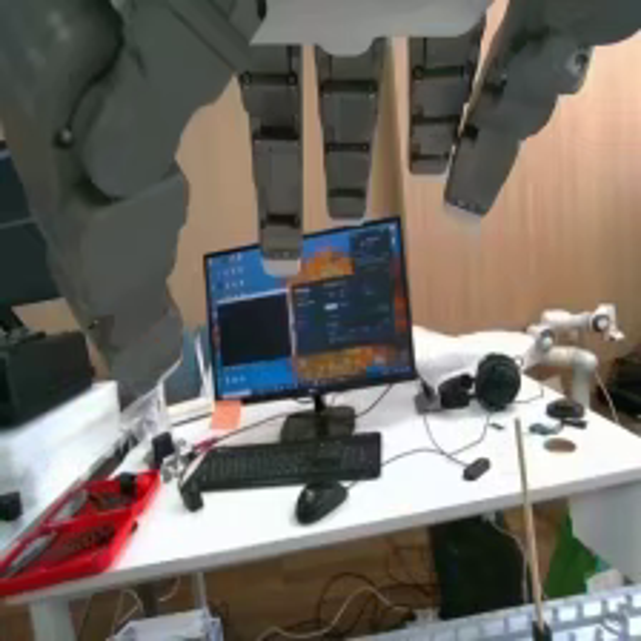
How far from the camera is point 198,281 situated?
2.635 meters

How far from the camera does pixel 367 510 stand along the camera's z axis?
693mm

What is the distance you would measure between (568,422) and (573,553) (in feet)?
1.488

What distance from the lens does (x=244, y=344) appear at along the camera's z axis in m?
1.041

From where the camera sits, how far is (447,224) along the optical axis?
8.251 feet

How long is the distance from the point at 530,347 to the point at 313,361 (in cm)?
61.7

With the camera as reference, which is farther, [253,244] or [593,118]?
[593,118]

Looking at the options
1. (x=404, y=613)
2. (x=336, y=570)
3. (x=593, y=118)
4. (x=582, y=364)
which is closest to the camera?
(x=404, y=613)

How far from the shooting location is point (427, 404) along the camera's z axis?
3.421 ft

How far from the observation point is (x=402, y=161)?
8.113 ft

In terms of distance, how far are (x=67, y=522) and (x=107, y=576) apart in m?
0.184

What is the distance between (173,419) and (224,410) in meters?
0.324

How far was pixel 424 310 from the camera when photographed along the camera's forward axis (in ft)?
8.339

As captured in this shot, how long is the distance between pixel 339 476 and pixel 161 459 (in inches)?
18.94

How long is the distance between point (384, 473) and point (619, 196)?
9.059ft

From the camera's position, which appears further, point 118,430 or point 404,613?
point 404,613

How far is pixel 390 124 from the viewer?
2552 millimetres

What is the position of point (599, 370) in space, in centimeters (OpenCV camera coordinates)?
(190.7, 27.1, 269.7)

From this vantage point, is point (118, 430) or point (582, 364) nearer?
point (118, 430)

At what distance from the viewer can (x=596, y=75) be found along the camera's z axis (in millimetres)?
2584

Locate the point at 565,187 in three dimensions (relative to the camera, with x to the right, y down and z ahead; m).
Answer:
(1.599, -0.659, 2.587)

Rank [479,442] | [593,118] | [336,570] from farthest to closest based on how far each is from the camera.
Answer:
[593,118]
[336,570]
[479,442]

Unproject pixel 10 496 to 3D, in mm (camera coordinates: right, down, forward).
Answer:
(-688, 293, 850)
